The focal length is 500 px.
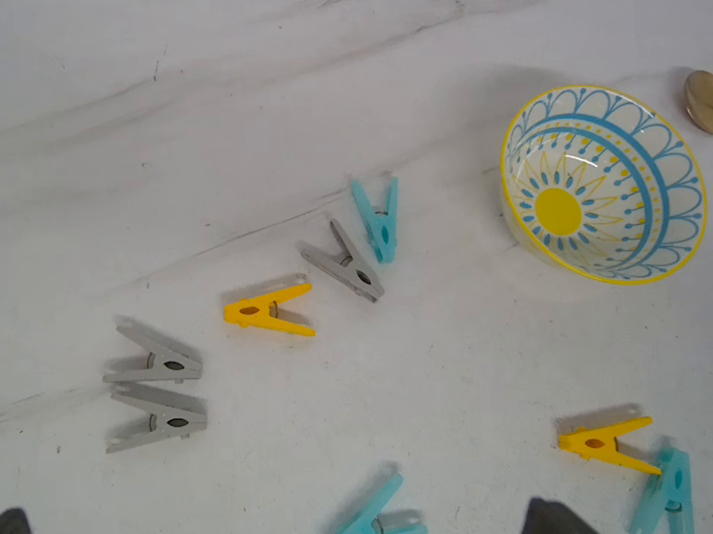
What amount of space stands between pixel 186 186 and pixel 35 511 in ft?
0.646

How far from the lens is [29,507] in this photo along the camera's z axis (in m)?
0.248

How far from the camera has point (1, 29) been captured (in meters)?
0.315

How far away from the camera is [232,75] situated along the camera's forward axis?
34.6 centimetres

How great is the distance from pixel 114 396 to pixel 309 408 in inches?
4.45

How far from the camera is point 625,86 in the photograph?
41.5 centimetres

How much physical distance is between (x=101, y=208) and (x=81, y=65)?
10.7cm

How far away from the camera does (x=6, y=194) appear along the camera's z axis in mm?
286

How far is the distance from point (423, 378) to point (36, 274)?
245 millimetres

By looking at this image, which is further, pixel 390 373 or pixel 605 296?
pixel 605 296

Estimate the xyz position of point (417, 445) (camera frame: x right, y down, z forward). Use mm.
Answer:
(33, 97, 307)

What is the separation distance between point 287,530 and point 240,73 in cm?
28.0

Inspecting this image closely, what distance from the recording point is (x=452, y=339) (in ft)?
1.081

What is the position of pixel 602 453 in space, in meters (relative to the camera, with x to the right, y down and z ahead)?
(0.136, 0.099, 0.322)

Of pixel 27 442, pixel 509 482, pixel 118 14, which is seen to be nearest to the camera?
pixel 27 442

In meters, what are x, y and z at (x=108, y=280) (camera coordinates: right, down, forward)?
(-0.154, 0.008, 0.288)

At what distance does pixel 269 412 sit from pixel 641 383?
0.231 m

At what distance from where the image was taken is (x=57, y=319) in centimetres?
27.5

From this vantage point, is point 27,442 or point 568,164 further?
point 568,164

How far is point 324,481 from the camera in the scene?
0.948 feet

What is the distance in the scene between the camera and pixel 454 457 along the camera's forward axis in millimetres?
311

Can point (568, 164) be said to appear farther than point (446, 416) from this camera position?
Yes

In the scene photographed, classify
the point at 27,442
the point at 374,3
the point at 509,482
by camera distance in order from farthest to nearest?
the point at 374,3, the point at 509,482, the point at 27,442
